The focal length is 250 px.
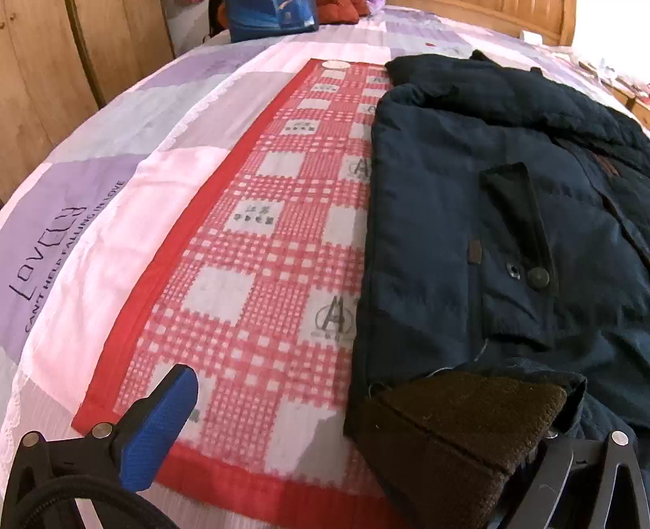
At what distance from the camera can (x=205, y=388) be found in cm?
12.9

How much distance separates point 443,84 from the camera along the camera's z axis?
0.26m

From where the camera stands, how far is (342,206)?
0.20 meters

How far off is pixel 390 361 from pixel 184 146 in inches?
11.63

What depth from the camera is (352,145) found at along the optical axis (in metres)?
0.24

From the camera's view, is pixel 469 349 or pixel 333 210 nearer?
pixel 469 349

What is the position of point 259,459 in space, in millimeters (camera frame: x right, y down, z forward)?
(-31, 94, 110)

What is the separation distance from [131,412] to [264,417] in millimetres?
73

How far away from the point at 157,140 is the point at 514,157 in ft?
1.35

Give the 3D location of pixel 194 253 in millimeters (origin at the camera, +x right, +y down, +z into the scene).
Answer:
(-90, -13, 176)

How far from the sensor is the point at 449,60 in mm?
284

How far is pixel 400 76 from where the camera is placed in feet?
0.99

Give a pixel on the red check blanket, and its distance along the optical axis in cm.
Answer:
(264,244), 18.2 cm

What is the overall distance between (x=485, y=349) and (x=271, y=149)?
0.795ft

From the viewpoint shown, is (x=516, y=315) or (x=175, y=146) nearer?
(x=516, y=315)

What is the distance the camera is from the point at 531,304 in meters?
0.13

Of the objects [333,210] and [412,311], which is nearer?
[412,311]

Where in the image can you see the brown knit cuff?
(458, 427)

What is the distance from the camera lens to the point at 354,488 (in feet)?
0.33
